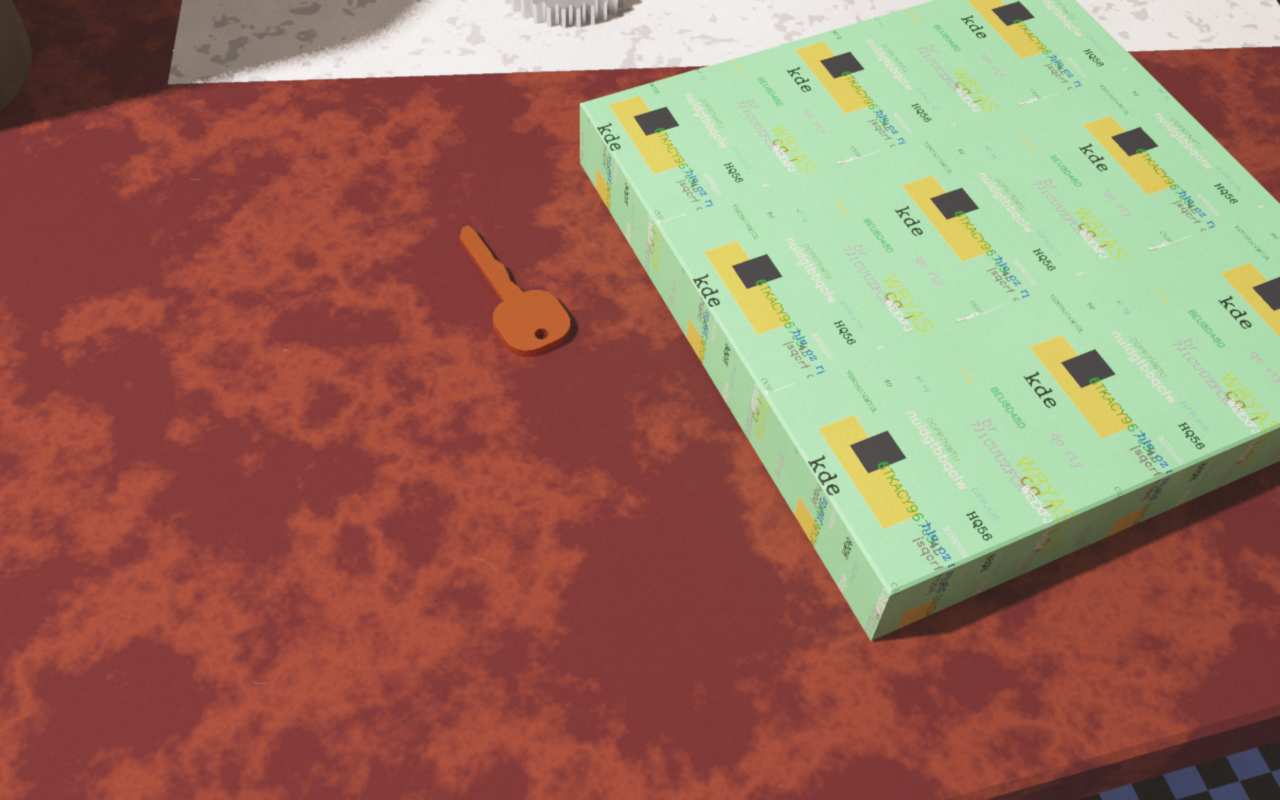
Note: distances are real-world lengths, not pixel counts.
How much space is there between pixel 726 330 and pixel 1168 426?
11.4cm

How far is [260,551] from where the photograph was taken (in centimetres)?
33.1

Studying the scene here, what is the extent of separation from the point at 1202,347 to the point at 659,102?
0.17 m

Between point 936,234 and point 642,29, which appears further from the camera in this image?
point 642,29

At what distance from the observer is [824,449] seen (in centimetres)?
32.2

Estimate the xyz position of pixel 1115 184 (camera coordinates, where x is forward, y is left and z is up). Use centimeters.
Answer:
(37.8, -13.7, 6.2)

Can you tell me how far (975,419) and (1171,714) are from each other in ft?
0.28

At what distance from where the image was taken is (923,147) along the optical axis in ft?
1.26

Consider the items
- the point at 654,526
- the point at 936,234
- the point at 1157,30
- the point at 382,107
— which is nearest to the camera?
the point at 654,526

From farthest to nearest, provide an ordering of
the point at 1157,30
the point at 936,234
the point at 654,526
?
1. the point at 1157,30
2. the point at 936,234
3. the point at 654,526

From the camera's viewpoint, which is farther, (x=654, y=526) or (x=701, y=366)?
(x=701, y=366)

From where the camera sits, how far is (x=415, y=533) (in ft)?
1.10

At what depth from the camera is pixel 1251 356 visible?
0.34 metres

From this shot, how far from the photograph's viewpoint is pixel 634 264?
39.0 centimetres

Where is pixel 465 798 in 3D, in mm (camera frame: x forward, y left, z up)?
(296, 39, -90)

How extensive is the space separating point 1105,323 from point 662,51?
18.0 cm

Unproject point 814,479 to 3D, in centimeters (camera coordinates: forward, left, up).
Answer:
(31.9, -4.3, -1.9)

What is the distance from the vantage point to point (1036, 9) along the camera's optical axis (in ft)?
1.39

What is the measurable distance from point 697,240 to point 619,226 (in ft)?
0.14

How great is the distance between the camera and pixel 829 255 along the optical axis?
1.177 ft

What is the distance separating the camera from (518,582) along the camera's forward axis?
0.33 m

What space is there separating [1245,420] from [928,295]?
85mm

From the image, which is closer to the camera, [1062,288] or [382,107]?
[1062,288]
